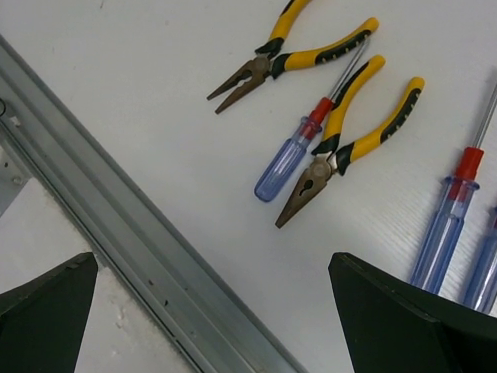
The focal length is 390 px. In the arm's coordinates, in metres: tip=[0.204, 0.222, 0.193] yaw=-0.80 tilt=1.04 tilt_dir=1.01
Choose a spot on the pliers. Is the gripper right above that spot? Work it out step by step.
Pliers: pixel (266, 65)
Spot straight below the gripper: (304, 261)
Gap right in the image ~ -0.025 m
Gap up in the image ~ 0.177 m
Image right, in the arm's axes = (cos(yaw), sin(yaw)) = (cos(-0.80), sin(-0.80)) = (0.697, -0.717)
Image up, in the arm's axes = (-sin(yaw), cos(yaw)) = (0.717, 0.697)
Move = gap right * image right + gap up * image up = -0.025 * (0.697, -0.717) + 0.177 * (0.717, 0.697) = (0.109, 0.141) m
New position = tip + move = (0.204, 0.222) + (0.109, 0.141) = (0.313, 0.363) m
Length of the move = sqrt(0.109**2 + 0.141**2) = 0.178 m
Lined up (within 0.02 m)? 0.178 >= 0.02, so no
